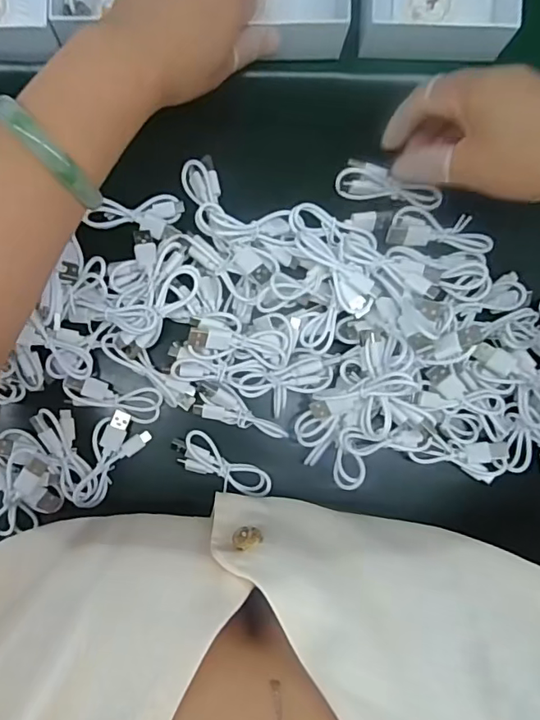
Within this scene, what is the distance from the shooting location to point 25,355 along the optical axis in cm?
34.6

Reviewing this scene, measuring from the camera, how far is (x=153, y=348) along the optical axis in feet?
1.231

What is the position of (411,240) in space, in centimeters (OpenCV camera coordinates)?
(9.8, -8.2, 39.4)

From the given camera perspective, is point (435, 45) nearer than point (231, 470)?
No

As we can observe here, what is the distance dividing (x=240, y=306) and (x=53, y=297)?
127 millimetres

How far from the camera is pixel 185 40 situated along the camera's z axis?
1.016 ft

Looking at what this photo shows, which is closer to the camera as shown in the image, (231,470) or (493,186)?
(493,186)

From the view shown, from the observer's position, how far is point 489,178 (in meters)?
0.319

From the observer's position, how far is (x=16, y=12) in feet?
1.298

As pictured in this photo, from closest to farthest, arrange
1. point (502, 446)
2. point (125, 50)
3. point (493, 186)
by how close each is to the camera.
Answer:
1. point (125, 50)
2. point (493, 186)
3. point (502, 446)

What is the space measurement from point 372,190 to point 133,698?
1.144 feet

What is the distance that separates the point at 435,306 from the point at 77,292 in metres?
0.241

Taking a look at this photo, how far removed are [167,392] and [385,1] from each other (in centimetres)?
32.6

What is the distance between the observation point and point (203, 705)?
0.547 ft

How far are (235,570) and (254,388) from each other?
0.152 metres

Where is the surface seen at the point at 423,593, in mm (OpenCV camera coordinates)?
(70, 109, 236)

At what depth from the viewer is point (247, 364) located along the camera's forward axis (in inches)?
14.47

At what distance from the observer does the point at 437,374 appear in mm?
354

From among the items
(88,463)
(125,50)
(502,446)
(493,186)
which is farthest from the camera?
(502,446)

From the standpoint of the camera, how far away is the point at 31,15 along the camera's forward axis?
1.309 ft

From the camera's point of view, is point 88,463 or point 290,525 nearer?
point 290,525

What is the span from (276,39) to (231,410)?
251 mm

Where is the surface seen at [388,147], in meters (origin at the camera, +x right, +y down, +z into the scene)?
(0.077, -0.140, 0.377)
